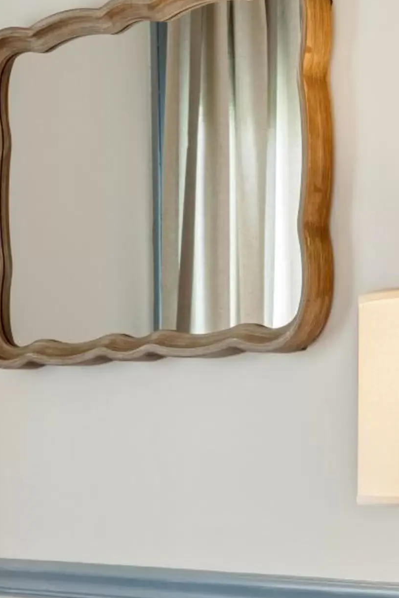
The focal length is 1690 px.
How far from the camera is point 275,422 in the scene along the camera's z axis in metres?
3.02

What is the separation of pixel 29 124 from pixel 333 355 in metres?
1.00

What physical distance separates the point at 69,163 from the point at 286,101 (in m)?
0.62

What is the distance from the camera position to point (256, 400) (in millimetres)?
3062

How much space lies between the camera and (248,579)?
3011 mm

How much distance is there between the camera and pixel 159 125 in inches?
128

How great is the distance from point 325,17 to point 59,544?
1.22 meters

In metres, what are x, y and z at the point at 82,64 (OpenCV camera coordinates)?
(-0.24, -0.48, 3.45)

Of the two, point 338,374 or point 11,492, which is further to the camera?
point 11,492

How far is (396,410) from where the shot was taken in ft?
7.20

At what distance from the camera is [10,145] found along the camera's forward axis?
12.0 feet

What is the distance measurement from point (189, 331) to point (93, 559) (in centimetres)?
54

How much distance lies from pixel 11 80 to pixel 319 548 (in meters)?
1.31

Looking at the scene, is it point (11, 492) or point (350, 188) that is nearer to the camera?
point (350, 188)

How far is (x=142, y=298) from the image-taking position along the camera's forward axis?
3267 millimetres

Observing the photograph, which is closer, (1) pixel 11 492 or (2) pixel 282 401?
(2) pixel 282 401

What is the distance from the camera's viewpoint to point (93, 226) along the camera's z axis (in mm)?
3396

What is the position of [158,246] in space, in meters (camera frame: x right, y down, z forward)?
(-0.08, -0.10, 3.24)

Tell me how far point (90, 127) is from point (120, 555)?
86 cm

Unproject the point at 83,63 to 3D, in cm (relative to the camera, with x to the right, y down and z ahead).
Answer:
(-24, -48, 345)

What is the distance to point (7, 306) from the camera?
3602mm
